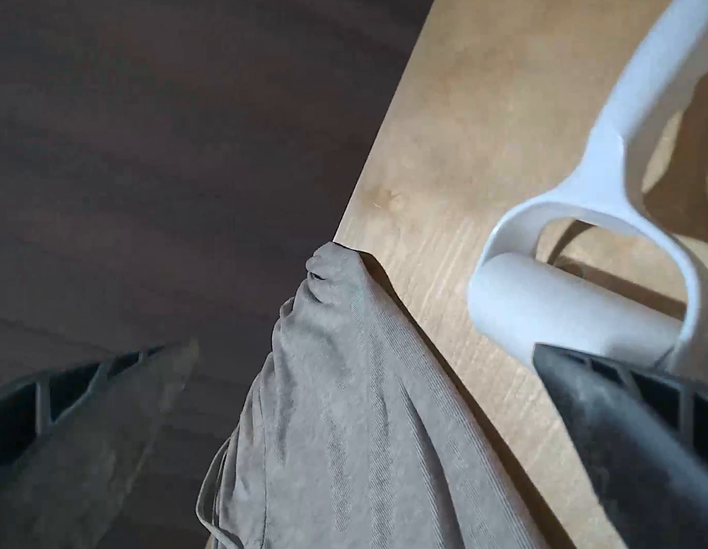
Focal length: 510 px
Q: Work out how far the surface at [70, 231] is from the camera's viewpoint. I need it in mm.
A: It's 1117 millimetres away.
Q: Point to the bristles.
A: I can't find the bristles in this picture.
